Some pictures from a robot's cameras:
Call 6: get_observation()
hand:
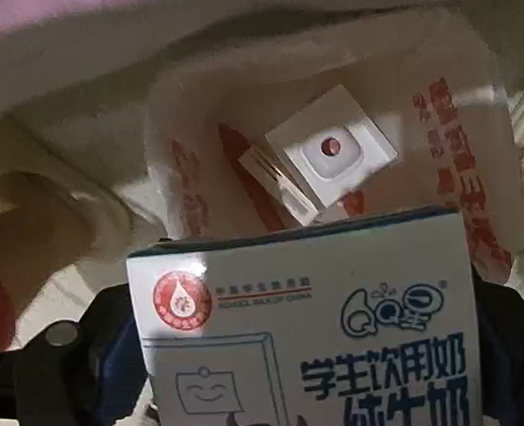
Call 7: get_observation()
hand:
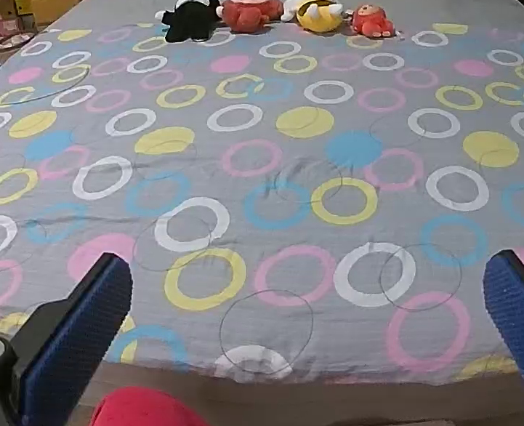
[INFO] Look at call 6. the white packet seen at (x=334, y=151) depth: 442mm
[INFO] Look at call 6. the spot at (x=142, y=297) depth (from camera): 82mm
